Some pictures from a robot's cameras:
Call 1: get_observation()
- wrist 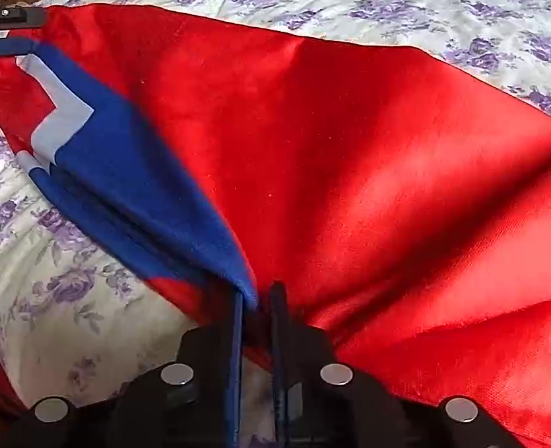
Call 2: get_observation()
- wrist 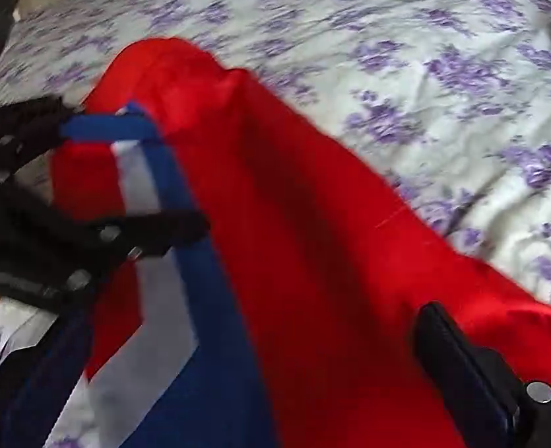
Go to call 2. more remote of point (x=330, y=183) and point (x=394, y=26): point (x=394, y=26)
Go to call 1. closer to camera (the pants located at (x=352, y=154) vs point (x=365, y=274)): point (x=365, y=274)
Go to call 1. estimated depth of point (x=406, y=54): 0.157 metres
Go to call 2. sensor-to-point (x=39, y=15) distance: 0.767 metres
